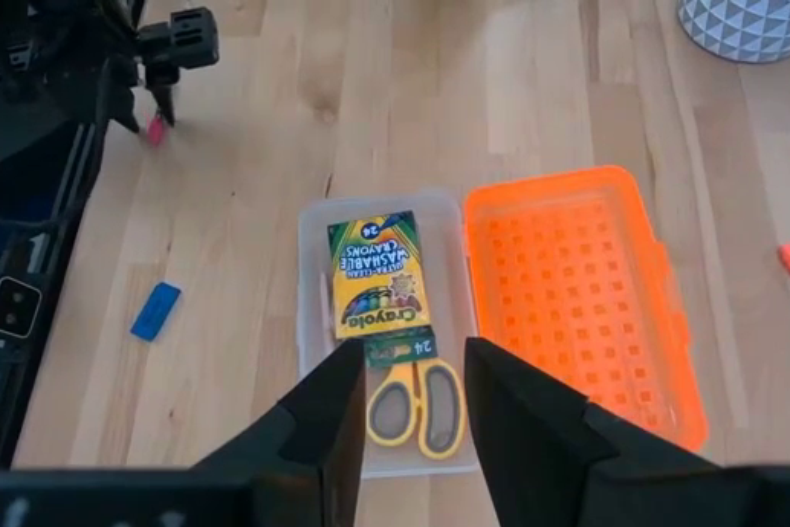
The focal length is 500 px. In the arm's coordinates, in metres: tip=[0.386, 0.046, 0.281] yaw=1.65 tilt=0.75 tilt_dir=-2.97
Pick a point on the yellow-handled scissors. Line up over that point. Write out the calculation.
Yellow-handled scissors: at (416, 400)
Spot straight below the gripper: (413, 441)
Error right in the picture ≈ 0.003 m
Error up in the picture ≈ 0.029 m
Picture right, in the arm's axes = (cos(yaw), sin(yaw)) = (cos(1.65), sin(1.65)) = (-0.079, 0.997)
Picture up, in the arm's axes = (-sin(yaw), cos(yaw)) = (-0.997, -0.079)
Move = error right × picture right + error up × picture up = 0.003 × (-0.079, 0.997) + 0.029 × (-0.997, -0.079) = (-0.029, 0.001) m
New position = tip + move = (0.386, 0.046) + (-0.029, 0.001) = (0.357, 0.047) m
Length of the move = √((-0.029)² + 0.001²) = 0.029 m
Lined up to begin with (within 0.02 m)? 0.029 ≥ 0.02, so no
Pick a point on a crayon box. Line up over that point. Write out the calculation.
Crayon box: at (378, 275)
Spot straight below the gripper: (413, 441)
Error right in the picture ≈ -0.023 m
Error up in the picture ≈ 0.118 m
Picture right, in the arm's axes = (cos(yaw), sin(yaw)) = (cos(1.65), sin(1.65)) = (-0.079, 0.997)
Picture up, in the arm's axes = (-sin(yaw), cos(yaw)) = (-0.997, -0.079)
Move = error right × picture right + error up × picture up = -0.023 × (-0.079, 0.997) + 0.118 × (-0.997, -0.079) = (-0.116, -0.032) m
New position = tip + move = (0.386, 0.046) + (-0.116, -0.032) = (0.270, 0.014) m
Length of the move = √((-0.116)² + (-0.032)²) = 0.120 m
Lined up to begin with (within 0.02 m)? 0.120 ≥ 0.02, so no
